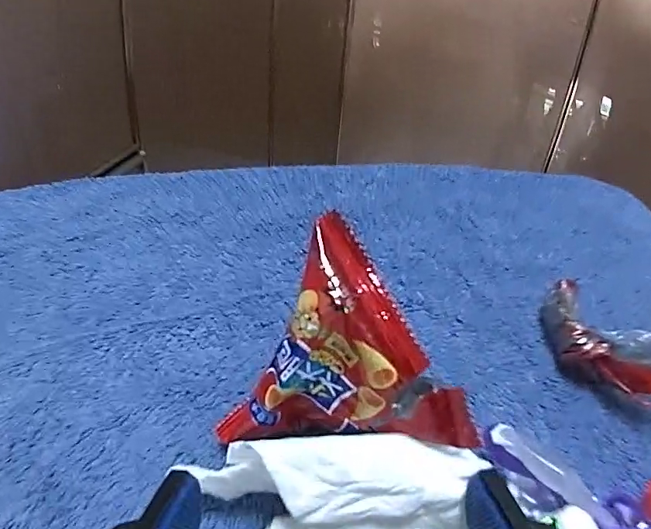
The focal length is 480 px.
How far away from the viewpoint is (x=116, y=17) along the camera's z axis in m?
0.370

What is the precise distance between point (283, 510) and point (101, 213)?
0.737 ft

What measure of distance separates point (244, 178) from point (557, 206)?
0.775 feet

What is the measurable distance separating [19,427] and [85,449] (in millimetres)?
36

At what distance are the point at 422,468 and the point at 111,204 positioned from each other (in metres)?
0.262

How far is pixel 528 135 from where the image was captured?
0.872 m

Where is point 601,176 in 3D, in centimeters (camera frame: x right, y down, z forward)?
(55.2, -20.0, 84.3)

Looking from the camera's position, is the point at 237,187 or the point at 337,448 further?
the point at 237,187

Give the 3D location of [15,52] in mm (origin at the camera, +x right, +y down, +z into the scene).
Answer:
(-234, -175, 283)

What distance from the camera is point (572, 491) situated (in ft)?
0.453

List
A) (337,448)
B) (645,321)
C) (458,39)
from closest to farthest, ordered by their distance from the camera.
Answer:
(337,448), (645,321), (458,39)

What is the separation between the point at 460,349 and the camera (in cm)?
21.9

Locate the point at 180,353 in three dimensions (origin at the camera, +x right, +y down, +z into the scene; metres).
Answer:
(-0.066, 0.039, 0.206)

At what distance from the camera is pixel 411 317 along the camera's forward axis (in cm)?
23.4

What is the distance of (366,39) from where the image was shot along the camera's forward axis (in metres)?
0.890

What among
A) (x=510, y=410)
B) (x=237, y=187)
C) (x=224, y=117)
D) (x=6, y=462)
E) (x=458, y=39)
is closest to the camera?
(x=6, y=462)

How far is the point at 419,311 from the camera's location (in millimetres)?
237

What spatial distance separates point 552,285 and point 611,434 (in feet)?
0.339

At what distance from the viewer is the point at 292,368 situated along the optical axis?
0.151m

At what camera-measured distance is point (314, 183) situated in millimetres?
326

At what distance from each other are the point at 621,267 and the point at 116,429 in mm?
325

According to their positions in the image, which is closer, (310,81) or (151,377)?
(151,377)

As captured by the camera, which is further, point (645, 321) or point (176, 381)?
point (645, 321)
